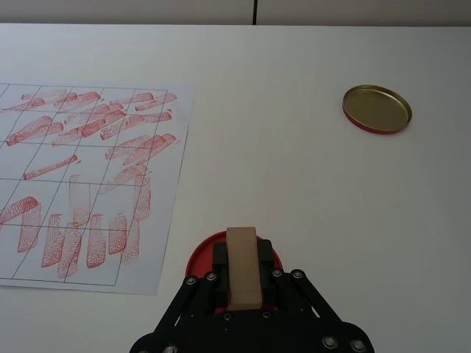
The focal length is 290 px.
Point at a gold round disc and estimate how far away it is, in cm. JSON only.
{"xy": [377, 109], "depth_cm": 30.3}
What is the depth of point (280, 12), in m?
0.38
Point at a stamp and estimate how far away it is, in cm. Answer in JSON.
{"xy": [243, 282], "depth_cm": 14.8}
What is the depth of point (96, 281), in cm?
20.0
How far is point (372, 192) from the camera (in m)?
0.25
